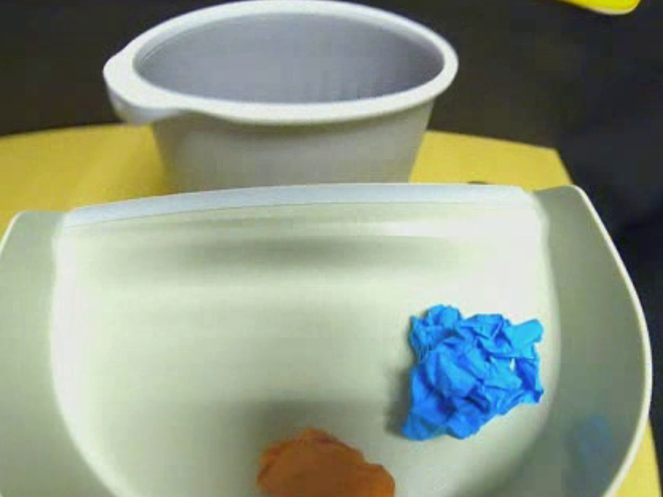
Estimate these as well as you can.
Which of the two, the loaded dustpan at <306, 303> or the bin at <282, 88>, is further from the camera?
the bin
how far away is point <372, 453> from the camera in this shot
14 cm
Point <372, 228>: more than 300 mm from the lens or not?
no
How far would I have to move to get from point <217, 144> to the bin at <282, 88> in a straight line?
20 cm
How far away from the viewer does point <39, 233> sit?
17 cm
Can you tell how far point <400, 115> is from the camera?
28 cm
